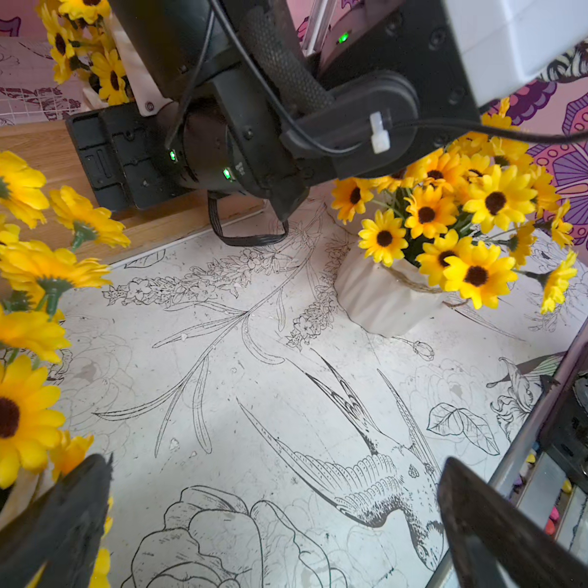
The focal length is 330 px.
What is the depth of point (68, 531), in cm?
7.3
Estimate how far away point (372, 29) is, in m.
0.131
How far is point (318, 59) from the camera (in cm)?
15.9
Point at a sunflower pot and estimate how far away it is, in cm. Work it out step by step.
Position in the image: (389, 299)
Opposite edges: (340, 266), (422, 319)
Apparent size = √((422 - 340)² + (319 - 266)²) = 98 px
Real size ≈ 8.6 cm
Depth = focal length · real size / apparent size = 330 · 8.6 / 98 = 29.0 cm
